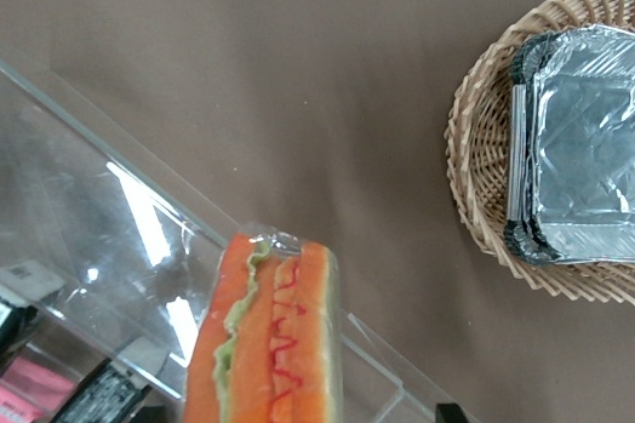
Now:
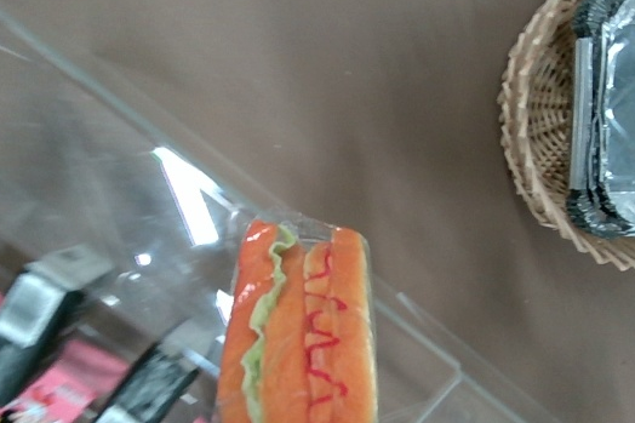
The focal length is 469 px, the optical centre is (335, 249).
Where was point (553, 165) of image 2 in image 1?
[493, 196]
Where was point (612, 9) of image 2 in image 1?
[542, 61]
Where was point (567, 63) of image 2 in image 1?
[506, 105]
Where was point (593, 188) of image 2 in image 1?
[526, 220]
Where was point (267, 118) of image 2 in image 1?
[226, 142]
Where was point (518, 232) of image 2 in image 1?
[461, 258]
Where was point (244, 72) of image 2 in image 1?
[205, 97]
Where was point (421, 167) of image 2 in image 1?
[372, 195]
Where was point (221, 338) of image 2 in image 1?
[173, 354]
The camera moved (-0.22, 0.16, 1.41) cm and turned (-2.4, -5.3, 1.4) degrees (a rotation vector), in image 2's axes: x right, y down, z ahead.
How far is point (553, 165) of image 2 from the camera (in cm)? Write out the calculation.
In image 1: (493, 196)
Lens distortion: small
Corrected for the turn = (493, 196) rotated by (2.4, 5.3, -1.4) degrees = (542, 169)
Disparity in x = 542 - 553 = -11 px
Pixels from centre = 542 - 335 = 207 px
Depth = (focal length · move right - pixels from centre · move ahead) / disparity = (469 · (-0.22) - 207 · 1.41) / (-11) = (-103.18 - 291.87) / (-11) = -395.05 / (-11) = 35.9 cm
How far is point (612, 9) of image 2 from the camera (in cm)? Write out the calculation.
In image 1: (542, 61)
Lens distortion: small
Corrected for the turn = (542, 61) rotated by (2.4, 5.3, -1.4) degrees = (595, 22)
Disparity in x = 595 - 612 = -17 px
Pixels from centre = 595 - 335 = 260 px
Depth = (focal length · move right - pixels from centre · move ahead) / disparity = (469 · (-0.22) - 260 · 1.41) / (-17) = (-103.18 - 366.6) / (-17) = -469.78 / (-17) = 27.6 cm
